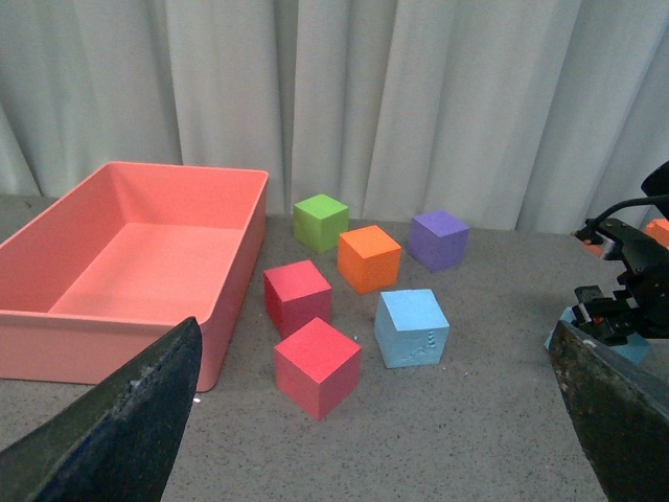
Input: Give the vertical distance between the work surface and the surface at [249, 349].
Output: ~0.0 cm
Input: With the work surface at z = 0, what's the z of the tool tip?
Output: ~27.2 cm
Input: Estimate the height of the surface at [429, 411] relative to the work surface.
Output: ~0.0 cm
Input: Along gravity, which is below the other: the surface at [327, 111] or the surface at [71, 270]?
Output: The surface at [71, 270]
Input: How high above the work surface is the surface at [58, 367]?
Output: ~2.8 cm
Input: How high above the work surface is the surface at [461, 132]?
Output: ~16.4 cm
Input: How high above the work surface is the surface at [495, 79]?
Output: ~24.3 cm
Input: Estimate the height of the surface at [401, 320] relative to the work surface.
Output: ~5.8 cm
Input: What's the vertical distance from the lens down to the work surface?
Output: ~34.3 cm
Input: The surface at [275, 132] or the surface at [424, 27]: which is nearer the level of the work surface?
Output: The surface at [275, 132]
